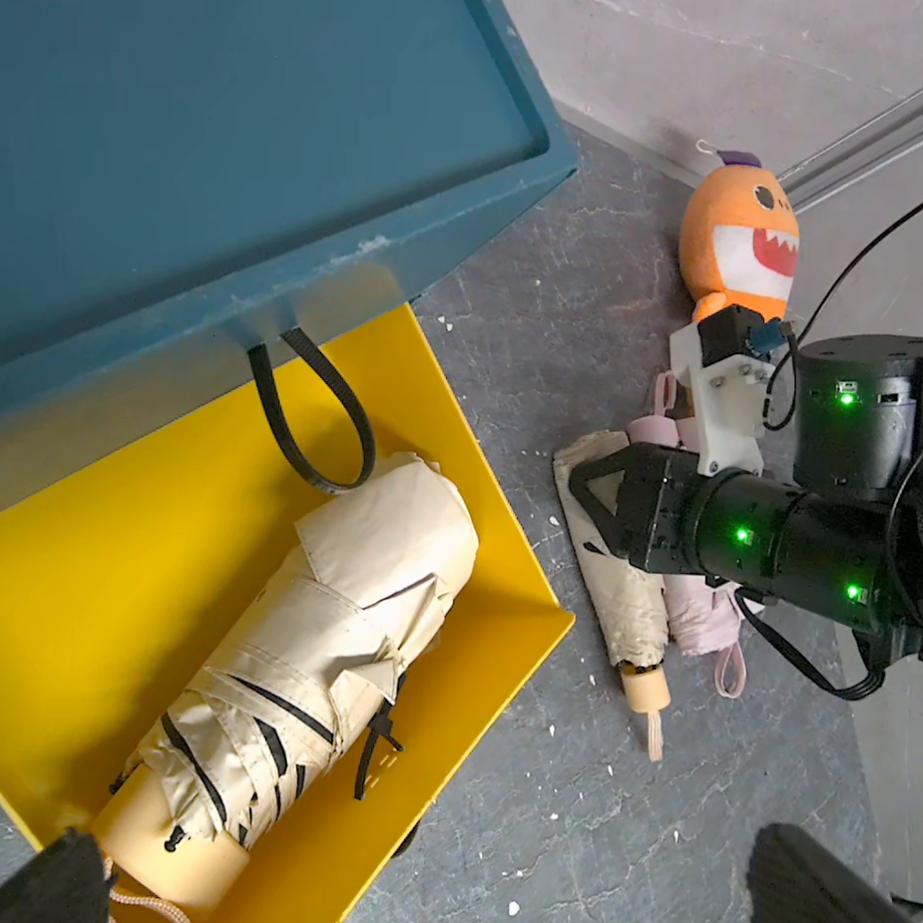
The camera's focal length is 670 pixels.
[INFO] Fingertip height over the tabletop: 9.4 inches
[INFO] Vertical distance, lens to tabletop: 12.8 inches
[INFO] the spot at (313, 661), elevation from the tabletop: 4.8 inches
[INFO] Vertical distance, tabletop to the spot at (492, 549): 4.4 inches
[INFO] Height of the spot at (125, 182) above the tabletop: 8.7 inches
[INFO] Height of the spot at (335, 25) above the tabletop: 8.7 inches
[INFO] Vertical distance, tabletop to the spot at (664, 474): 4.4 inches
